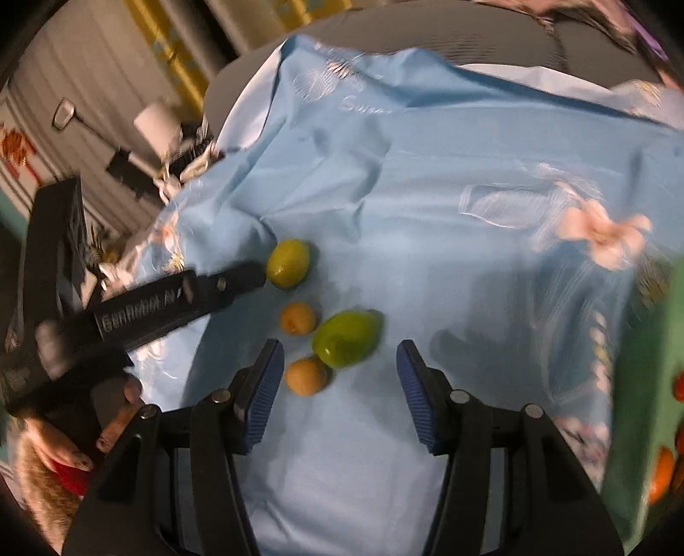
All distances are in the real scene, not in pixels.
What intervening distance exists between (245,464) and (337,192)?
0.786ft

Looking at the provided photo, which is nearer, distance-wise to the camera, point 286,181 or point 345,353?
point 345,353

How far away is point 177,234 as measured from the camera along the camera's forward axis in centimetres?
32.0

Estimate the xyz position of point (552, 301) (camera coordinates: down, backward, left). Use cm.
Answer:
(1.4, -13.1, -13.7)

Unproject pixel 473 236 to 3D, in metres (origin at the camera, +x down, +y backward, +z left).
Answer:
(-0.033, -0.179, -0.097)

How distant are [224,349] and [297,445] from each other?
100mm

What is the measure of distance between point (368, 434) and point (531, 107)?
1.559 ft

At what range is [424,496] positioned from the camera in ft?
0.351

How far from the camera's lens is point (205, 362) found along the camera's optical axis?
0.600 feet

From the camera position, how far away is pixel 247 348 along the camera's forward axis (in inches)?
8.11

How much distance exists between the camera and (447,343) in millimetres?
156

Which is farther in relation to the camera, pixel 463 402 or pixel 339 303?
pixel 339 303

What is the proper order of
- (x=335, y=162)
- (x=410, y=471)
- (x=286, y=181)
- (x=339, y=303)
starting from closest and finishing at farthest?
(x=410, y=471) < (x=339, y=303) < (x=335, y=162) < (x=286, y=181)

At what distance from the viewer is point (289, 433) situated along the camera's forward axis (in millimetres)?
157

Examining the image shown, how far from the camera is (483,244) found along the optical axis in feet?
0.574

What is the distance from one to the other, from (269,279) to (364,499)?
181mm

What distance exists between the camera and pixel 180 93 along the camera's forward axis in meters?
0.762
